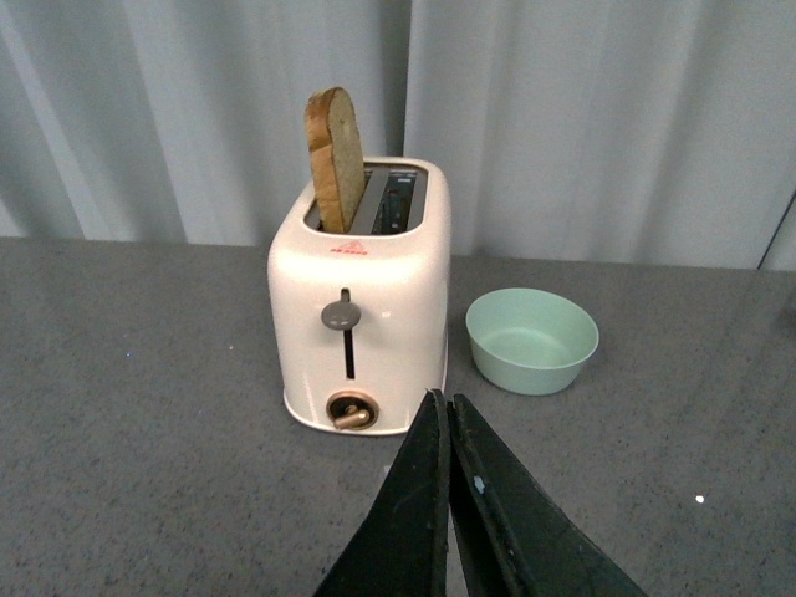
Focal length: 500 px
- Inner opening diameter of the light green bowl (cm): 11 centimetres
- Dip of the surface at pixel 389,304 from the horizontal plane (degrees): 82°
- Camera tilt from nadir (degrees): 58°
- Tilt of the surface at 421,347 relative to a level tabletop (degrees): 89°
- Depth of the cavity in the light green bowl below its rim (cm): 5 centimetres
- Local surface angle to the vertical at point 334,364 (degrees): 2°
